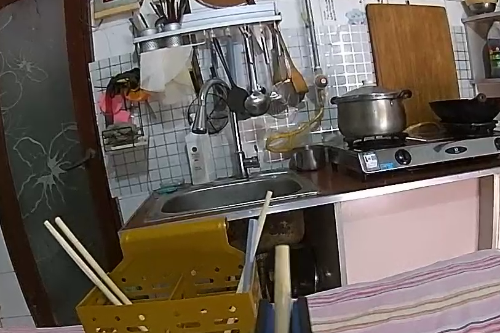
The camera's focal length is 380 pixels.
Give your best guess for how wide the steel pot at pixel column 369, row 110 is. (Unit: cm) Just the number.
23
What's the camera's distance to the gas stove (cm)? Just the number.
113
